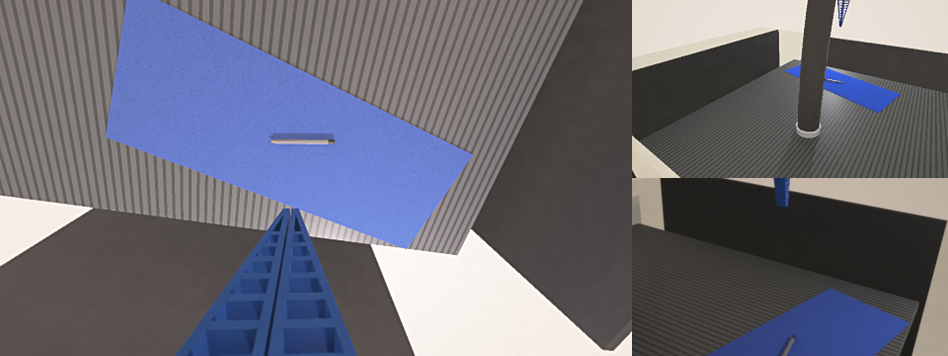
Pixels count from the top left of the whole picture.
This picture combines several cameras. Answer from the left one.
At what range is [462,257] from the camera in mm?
1661

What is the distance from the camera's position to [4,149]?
410mm

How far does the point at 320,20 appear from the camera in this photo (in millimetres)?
361

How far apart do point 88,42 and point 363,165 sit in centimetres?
45.6

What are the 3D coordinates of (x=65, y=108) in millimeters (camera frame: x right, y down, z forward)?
(-393, -109, 390)

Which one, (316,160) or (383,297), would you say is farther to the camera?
(383,297)

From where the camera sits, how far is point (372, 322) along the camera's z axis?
0.716 metres

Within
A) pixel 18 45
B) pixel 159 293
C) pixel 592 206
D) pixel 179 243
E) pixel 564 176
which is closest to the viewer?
pixel 18 45

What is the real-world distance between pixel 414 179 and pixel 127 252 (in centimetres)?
87.4

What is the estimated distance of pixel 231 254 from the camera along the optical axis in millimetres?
862

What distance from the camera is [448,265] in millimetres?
1681

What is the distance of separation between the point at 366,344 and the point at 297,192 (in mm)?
483

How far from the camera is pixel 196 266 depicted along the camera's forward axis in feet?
2.580

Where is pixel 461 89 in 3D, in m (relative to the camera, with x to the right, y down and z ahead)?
(0.238, -0.145, 0.407)

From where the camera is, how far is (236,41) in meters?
0.364

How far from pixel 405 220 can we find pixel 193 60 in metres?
0.463
